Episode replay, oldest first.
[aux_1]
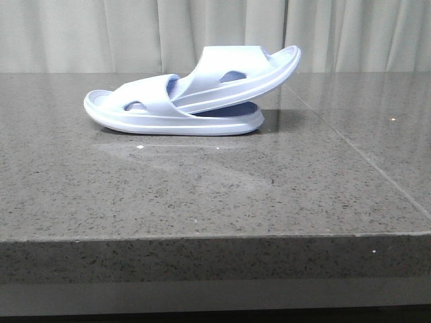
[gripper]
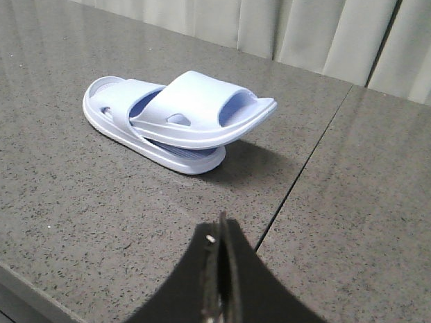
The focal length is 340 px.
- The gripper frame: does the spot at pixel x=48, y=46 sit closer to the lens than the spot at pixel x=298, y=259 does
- No.
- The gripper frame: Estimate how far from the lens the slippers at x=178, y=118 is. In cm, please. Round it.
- 37 cm.
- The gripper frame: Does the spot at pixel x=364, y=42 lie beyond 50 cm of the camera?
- Yes.
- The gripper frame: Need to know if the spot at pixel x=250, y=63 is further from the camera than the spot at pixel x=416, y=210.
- Yes.
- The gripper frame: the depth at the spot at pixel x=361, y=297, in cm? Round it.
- 31 cm.
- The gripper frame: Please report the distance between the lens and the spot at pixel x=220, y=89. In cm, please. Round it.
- 38 cm.
